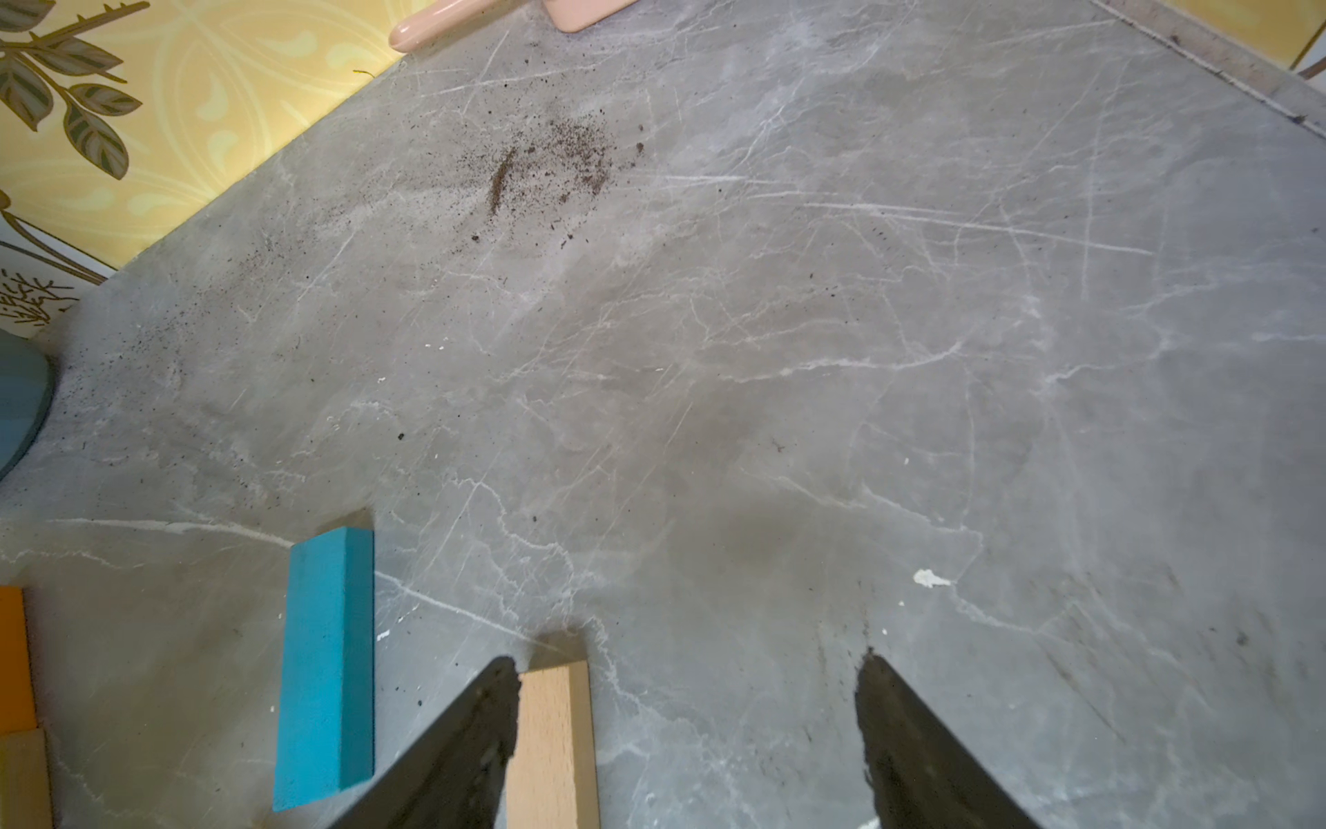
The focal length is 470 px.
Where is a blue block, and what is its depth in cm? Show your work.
Location: (324, 729)
Edges: (282, 667), (373, 673)
Apparent size = √((373 - 282)² + (673 - 667)²) = 91 px
Actual size ≈ 3.5 cm
Depth = focal length · actual size / apparent size = 470 · 3.5 / 91 = 18.1 cm
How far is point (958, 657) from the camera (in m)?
0.140
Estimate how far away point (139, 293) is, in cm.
32.8
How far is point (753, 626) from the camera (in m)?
0.157
